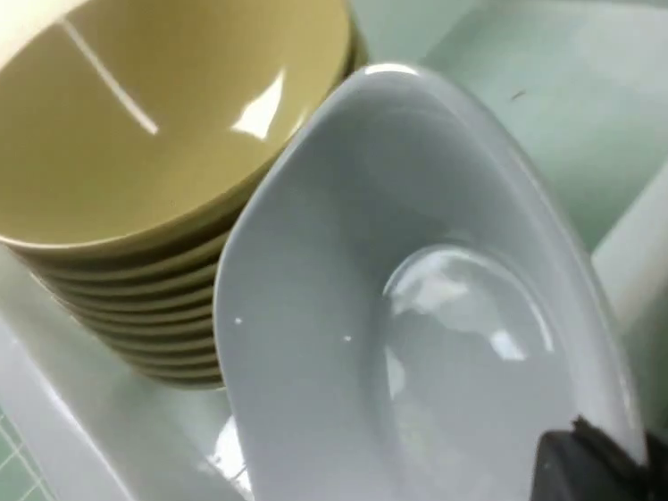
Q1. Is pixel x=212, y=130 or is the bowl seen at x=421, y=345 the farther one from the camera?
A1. pixel x=212, y=130

